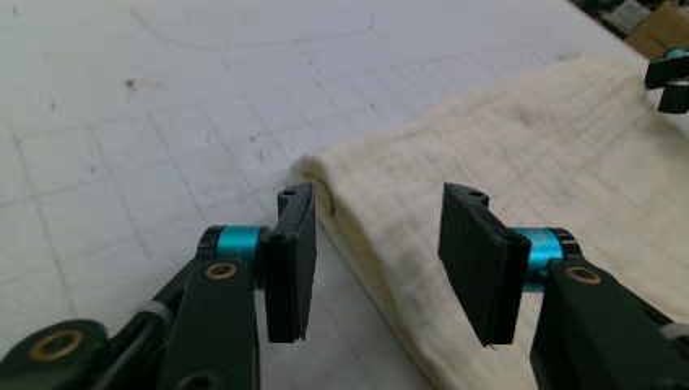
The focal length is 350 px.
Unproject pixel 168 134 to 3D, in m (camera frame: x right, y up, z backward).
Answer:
(-0.066, 0.023, -0.132)

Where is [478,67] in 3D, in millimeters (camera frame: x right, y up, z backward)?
(93, 89, -244)

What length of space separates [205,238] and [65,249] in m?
0.052

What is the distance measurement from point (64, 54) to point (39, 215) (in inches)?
2.92

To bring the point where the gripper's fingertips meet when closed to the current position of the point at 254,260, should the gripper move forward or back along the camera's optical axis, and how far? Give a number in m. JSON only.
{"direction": "back", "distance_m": 0.038}

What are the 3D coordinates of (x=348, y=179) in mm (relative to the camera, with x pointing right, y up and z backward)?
(1, 6, -141)

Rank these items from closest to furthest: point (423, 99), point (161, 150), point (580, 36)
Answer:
1. point (161, 150)
2. point (423, 99)
3. point (580, 36)

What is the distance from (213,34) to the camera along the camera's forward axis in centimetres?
17.4

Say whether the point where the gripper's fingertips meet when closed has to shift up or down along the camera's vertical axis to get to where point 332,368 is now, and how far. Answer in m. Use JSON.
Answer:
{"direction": "down", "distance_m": 0.043}

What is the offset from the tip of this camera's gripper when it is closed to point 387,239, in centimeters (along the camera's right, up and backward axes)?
(0.6, -0.9, -1.7)

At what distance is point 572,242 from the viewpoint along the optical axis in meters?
0.079

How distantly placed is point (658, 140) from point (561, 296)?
28.1 cm

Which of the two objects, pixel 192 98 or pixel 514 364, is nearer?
pixel 514 364

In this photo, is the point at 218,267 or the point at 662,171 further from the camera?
the point at 662,171

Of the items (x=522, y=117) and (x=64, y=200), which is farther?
(x=522, y=117)

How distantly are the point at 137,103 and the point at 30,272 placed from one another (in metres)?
0.070

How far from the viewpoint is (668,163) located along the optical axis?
0.247m

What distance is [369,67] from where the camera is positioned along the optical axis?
0.659 ft

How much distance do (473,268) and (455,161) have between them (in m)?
0.098

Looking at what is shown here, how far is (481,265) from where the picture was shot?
0.078 m

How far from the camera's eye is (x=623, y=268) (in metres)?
0.170

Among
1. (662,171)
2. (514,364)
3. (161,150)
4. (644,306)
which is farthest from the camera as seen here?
(662,171)

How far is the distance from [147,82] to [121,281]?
8.5cm

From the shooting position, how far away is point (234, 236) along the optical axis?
79 millimetres

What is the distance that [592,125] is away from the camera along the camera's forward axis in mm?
234

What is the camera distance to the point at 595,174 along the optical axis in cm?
21.3

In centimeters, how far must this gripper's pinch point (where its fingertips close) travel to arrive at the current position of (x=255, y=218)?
4.2
